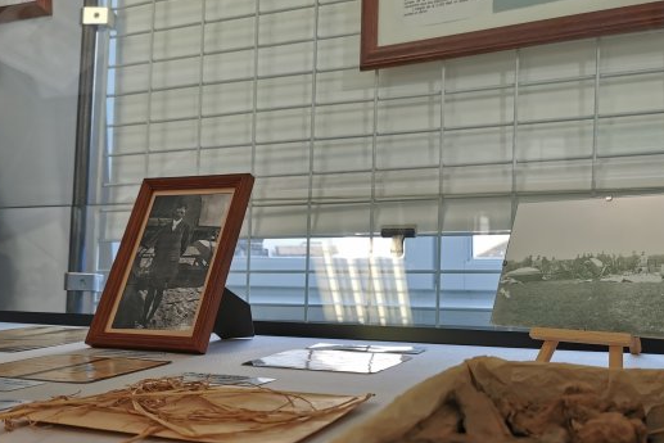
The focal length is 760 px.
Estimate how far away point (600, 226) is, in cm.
87.5
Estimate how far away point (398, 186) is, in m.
1.201
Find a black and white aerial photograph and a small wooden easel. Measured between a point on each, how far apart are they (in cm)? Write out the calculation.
Black and white aerial photograph: at (611, 263), depth: about 84.1 cm
Small wooden easel: at (588, 340), depth: about 78.4 cm
Difference in the image plane: about 9.2 cm
Depth difference = 84.1 - 78.4 = 5.7 cm
Total distance = sqrt(difference in the image plane^2 + depth difference^2) = sqrt(9.2^2 + 5.7^2) = 10.8 cm
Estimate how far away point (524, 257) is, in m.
0.895
